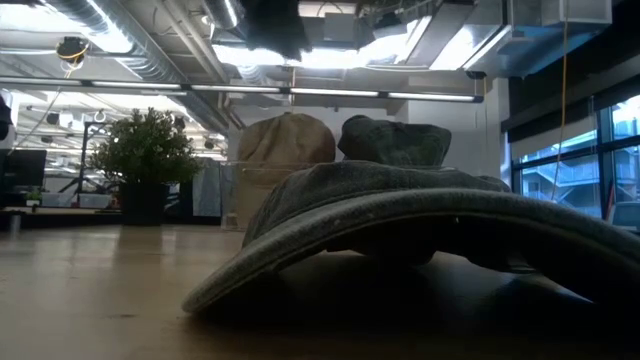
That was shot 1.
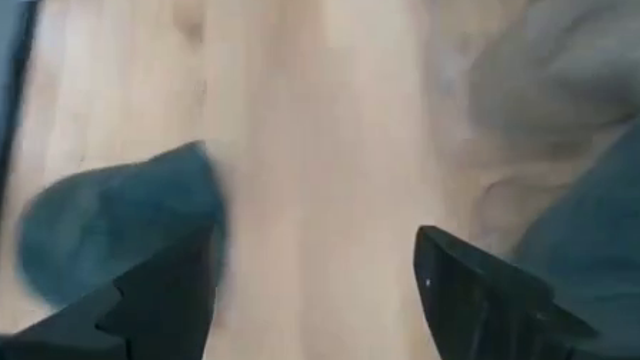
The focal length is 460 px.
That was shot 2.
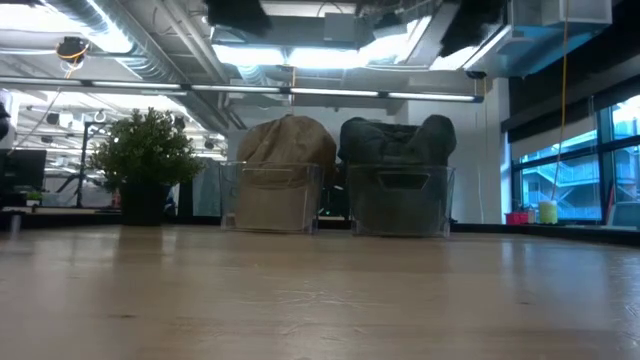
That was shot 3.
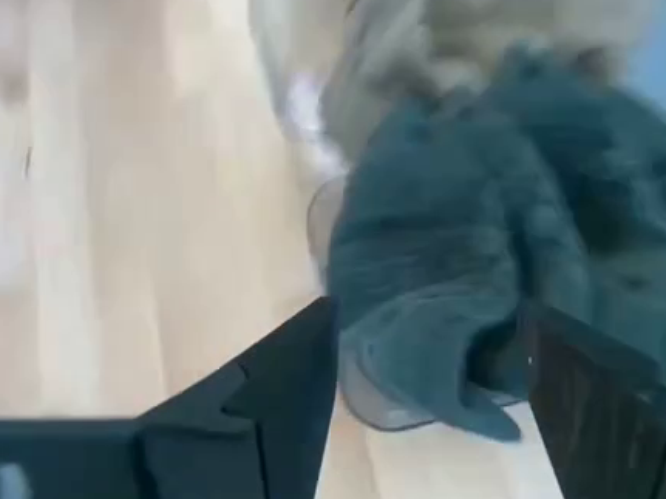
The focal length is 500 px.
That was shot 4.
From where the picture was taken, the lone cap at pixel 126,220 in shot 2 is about 42.7 cm away.
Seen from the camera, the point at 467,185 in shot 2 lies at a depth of 46.3 cm.
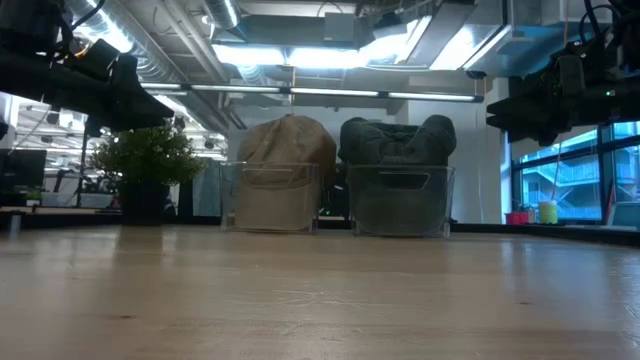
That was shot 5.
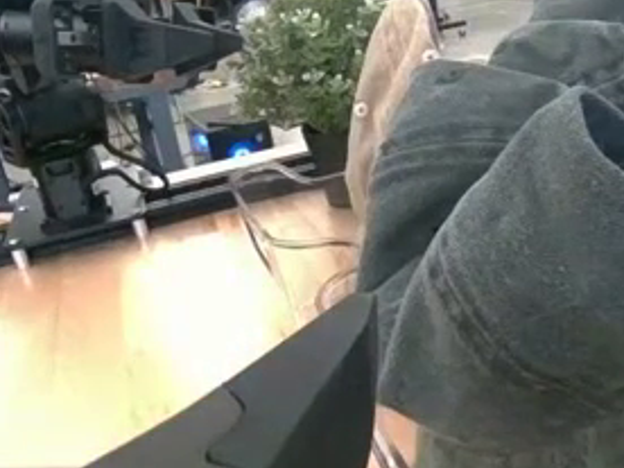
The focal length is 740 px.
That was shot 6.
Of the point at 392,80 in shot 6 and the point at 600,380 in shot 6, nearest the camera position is the point at 600,380 in shot 6.
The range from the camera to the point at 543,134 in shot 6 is 16.2 cm.
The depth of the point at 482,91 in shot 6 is 25.5 cm.
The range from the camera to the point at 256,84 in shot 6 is 65.1 cm.
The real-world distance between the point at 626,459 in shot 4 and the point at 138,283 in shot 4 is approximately 43.1 cm.
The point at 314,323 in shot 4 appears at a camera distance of 9.3 cm.
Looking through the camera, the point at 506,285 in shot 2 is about 7.8 cm away.
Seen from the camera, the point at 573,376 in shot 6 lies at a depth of 15.9 cm.
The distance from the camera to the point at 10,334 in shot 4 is 43.6 cm.
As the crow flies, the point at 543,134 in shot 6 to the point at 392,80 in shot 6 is 22.5 cm.
